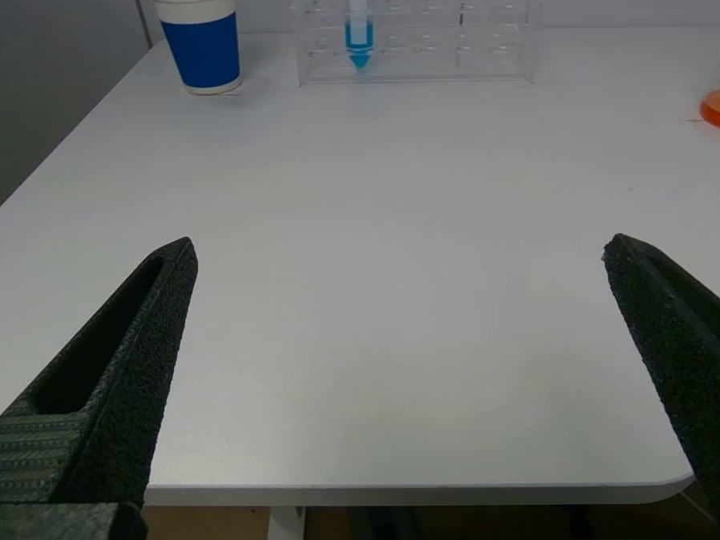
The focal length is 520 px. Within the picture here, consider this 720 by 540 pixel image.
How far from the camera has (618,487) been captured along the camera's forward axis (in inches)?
8.41

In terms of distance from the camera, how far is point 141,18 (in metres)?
0.725

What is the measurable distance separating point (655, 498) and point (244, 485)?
0.175 m

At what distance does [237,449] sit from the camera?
9.18 inches

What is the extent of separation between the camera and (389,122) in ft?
1.496

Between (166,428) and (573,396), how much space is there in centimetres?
19.3

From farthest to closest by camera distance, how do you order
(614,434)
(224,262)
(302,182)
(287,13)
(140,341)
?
1. (287,13)
2. (302,182)
3. (224,262)
4. (614,434)
5. (140,341)

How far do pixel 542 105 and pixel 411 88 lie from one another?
12.6cm

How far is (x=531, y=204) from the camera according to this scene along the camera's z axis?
359mm

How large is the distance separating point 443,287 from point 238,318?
11.9cm

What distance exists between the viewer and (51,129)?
33.83 inches

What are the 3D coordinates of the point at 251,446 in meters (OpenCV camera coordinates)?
(-0.049, 0.080, 0.234)

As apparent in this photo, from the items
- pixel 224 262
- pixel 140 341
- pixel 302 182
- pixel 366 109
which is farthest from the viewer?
pixel 366 109

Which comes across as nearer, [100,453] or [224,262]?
[100,453]

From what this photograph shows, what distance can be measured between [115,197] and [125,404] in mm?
342

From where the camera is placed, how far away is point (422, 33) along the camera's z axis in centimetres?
55.4

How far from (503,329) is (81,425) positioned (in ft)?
0.770

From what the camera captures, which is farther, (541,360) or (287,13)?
(287,13)

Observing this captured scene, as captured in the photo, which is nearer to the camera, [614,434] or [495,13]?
[614,434]

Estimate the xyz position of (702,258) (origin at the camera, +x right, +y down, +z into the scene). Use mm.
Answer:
(210, -7, 311)

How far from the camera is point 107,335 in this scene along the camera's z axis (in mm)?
92

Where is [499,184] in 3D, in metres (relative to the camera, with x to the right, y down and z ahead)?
(0.103, -0.063, 0.379)

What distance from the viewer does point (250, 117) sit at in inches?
18.74
